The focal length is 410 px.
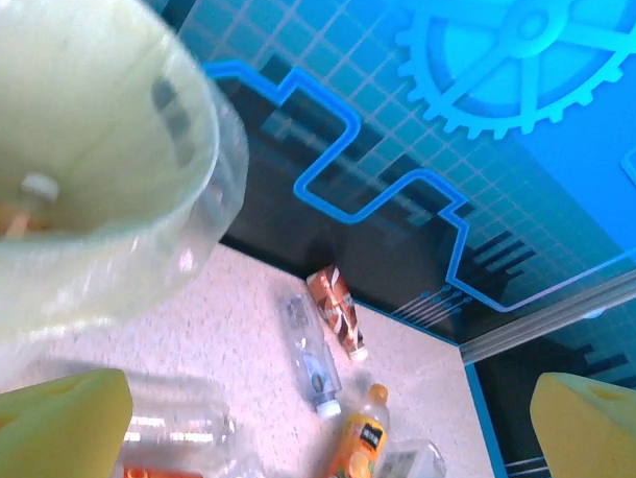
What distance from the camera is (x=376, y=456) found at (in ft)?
1.791

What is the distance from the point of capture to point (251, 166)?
547mm

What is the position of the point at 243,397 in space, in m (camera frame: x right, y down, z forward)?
(-0.097, 0.205, 0.524)

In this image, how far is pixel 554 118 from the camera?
0.516 m

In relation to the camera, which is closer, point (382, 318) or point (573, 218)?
point (573, 218)

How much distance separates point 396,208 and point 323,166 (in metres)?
0.143

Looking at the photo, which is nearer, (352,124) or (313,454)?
(352,124)

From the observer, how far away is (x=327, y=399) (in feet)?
1.850

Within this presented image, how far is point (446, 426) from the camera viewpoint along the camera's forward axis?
2.536 ft

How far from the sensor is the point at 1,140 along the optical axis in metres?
0.338

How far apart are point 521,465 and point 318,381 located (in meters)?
0.553

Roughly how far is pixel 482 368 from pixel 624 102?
0.675 metres

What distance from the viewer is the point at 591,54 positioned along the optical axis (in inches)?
17.88

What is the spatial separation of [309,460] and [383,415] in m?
0.127

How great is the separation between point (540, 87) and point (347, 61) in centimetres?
23.8

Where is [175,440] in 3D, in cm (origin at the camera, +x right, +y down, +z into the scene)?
(-14.2, 20.2, 40.3)

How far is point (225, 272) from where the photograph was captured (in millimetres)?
616

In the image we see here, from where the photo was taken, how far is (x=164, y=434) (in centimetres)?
39.4

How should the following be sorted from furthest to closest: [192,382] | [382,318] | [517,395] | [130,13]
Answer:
[517,395]
[382,318]
[192,382]
[130,13]

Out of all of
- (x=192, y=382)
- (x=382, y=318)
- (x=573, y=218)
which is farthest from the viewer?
(x=382, y=318)

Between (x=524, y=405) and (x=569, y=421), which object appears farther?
(x=524, y=405)

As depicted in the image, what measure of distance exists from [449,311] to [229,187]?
2.349 ft

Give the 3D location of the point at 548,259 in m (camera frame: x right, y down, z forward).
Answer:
(0.432, 0.038, 0.748)
